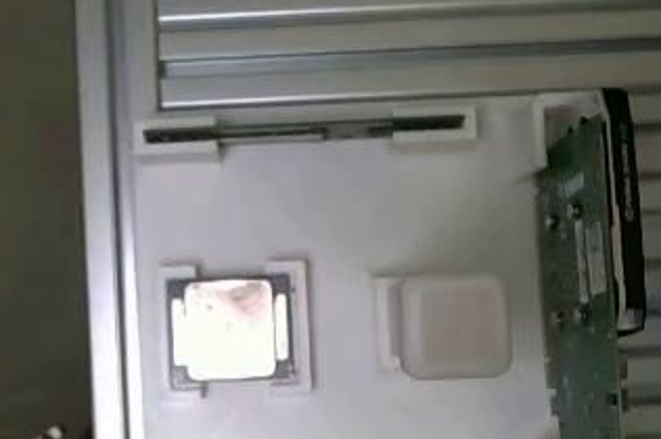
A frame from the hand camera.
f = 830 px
Prompt: Determine the physical width of the square silver processor chip.
Response: Around 0.051 m

Prompt: How much distance separates the camera from the square silver processor chip?
Response: Around 0.351 m

